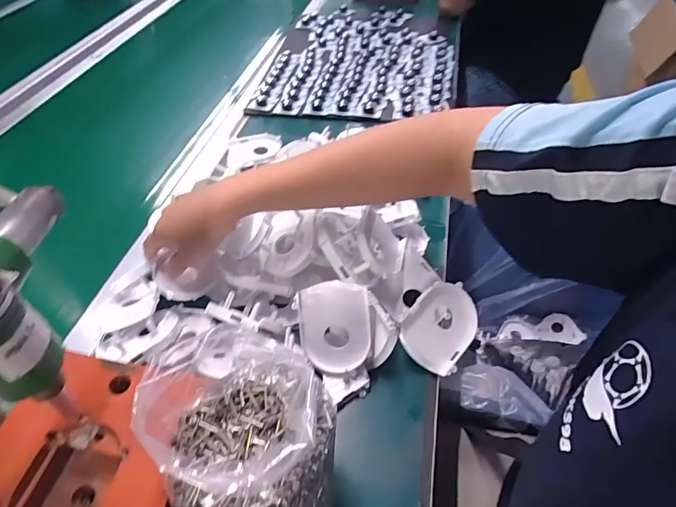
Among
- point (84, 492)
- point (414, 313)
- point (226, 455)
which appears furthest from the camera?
point (414, 313)

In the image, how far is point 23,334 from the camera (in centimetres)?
21.1

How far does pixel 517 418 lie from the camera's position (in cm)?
54.7

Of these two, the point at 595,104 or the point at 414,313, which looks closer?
the point at 595,104

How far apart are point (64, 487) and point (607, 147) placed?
0.441m

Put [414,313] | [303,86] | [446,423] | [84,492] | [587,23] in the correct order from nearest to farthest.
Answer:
[84,492]
[414,313]
[446,423]
[303,86]
[587,23]

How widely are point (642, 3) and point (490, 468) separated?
2488mm

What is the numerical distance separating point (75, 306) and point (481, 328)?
0.883 meters

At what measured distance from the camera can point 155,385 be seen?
0.253 m

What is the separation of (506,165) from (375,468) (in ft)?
0.881

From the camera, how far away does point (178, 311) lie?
44.1 centimetres

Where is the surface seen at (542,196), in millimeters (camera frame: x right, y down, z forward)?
(139, -39, 307)

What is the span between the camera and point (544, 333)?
3.011ft

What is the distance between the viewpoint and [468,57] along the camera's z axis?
1006mm

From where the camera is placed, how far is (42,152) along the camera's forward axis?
0.885 meters

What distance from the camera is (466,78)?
3.493 ft

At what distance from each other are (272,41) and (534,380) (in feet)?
3.061

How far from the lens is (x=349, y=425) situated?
1.280 ft

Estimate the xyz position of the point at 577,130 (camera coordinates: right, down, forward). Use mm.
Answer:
(147, -77, 280)

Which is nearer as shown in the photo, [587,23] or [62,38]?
[587,23]

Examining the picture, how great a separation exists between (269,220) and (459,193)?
18.7cm

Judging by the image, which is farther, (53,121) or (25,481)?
(53,121)

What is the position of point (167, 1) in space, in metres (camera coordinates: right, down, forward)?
(-0.577, -0.849, 1.399)
